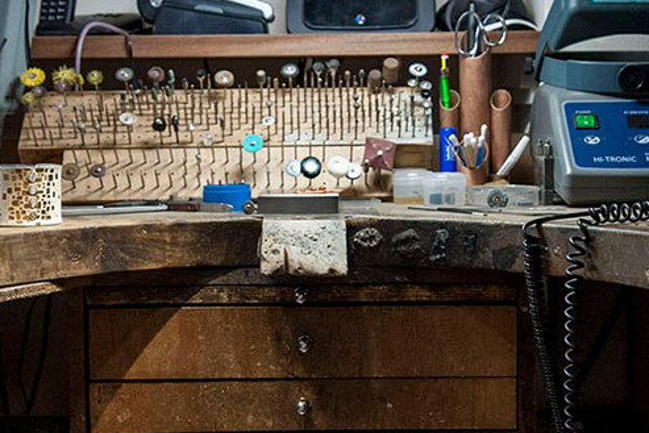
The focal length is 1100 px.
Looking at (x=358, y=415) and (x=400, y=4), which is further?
(x=400, y=4)

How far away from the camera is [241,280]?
173cm

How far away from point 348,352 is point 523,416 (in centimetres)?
31

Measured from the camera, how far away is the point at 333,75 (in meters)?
2.39

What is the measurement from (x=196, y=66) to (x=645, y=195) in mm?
1077

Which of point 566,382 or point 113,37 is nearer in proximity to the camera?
point 566,382

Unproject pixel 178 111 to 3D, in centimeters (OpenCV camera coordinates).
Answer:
(-31, -22, 233)

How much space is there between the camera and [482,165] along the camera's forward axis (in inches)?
90.6

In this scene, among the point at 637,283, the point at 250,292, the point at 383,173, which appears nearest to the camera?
the point at 637,283

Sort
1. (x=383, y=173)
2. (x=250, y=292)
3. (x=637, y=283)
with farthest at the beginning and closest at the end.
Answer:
(x=383, y=173) > (x=250, y=292) > (x=637, y=283)

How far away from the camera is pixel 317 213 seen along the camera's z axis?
5.74 ft

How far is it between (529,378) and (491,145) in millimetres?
650

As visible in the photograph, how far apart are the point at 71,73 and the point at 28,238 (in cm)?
86

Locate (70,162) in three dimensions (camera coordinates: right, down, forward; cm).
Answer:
(-53, -11, 229)

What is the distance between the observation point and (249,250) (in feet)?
5.56

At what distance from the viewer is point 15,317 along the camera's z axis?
8.09 ft

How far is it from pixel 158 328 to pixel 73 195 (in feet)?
2.03

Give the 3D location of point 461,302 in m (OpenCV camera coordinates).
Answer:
(0.22, 0.14, 1.79)

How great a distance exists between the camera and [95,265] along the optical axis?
63.4 inches

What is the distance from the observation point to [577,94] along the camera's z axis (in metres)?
2.05

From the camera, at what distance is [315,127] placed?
7.69 feet

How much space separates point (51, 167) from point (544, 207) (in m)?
0.85

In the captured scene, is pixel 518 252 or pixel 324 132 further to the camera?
pixel 324 132
